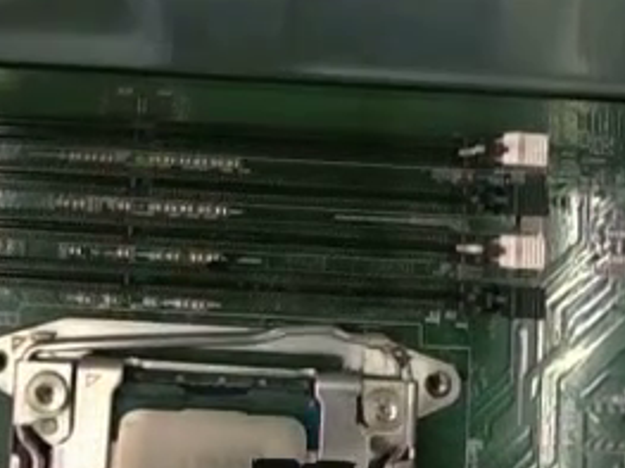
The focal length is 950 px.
Input: Measure the straight-line distance from the spot at x=13, y=376 to the spot at x=357, y=312. Give it in inches. Round it. Number only.
Output: 3
Input: Can you tell how far the spot at x=196, y=119 is from the camera? Give it in inches. Round it. Number only.
Output: 8
Input: I'd like the distance from the camera to the spot at x=250, y=86. Give it in inches. Round it. Number only.
Output: 8
